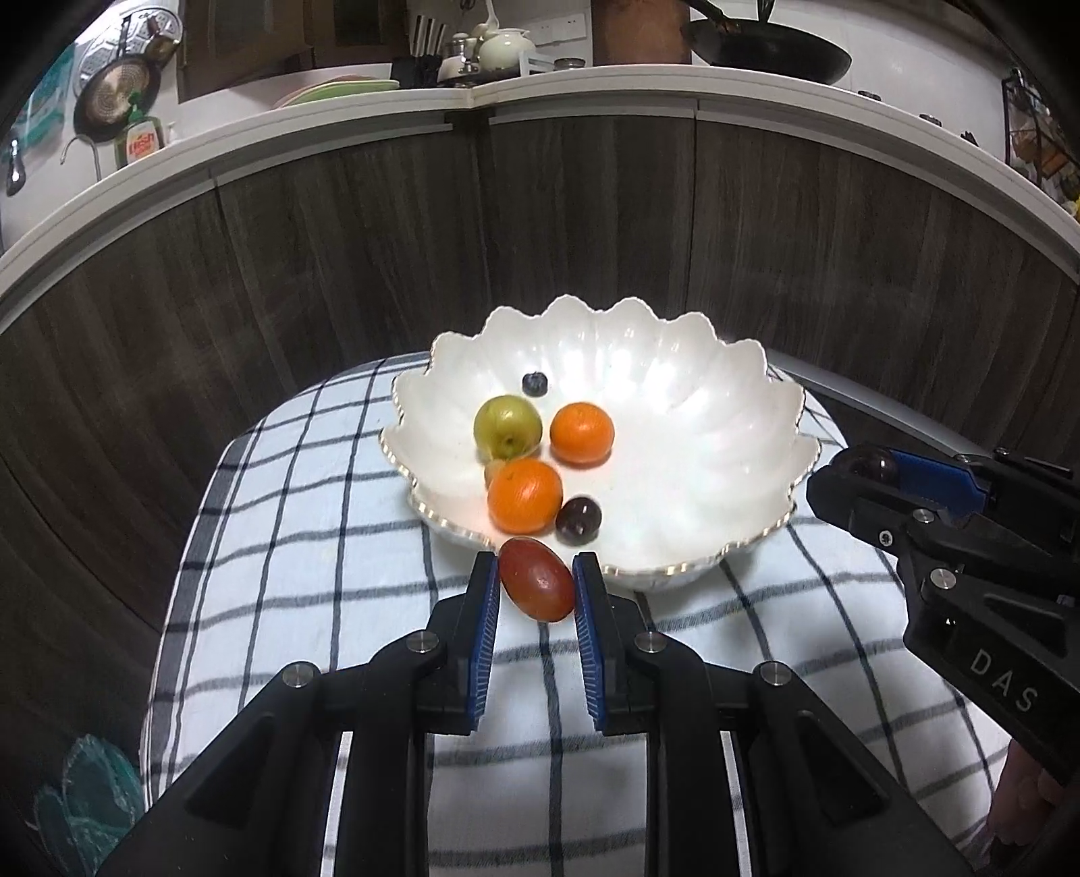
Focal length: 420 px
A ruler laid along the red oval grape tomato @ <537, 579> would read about 2.8 cm.
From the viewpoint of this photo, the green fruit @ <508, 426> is 27.5 cm away.
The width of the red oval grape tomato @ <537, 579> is 1.8 cm.
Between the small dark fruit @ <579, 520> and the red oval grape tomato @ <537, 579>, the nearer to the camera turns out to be the red oval grape tomato.
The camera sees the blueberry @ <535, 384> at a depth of 35.3 cm.
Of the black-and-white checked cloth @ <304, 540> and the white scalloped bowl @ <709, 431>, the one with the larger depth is the white scalloped bowl.
